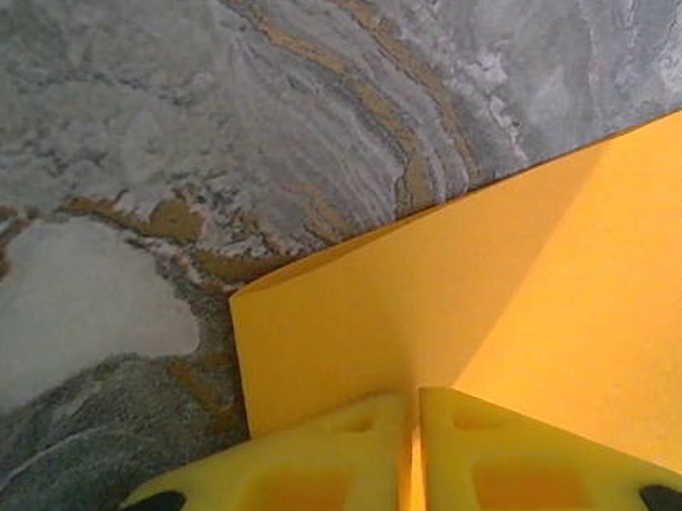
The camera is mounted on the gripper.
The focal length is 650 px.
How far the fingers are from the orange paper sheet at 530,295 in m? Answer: 0.028 m
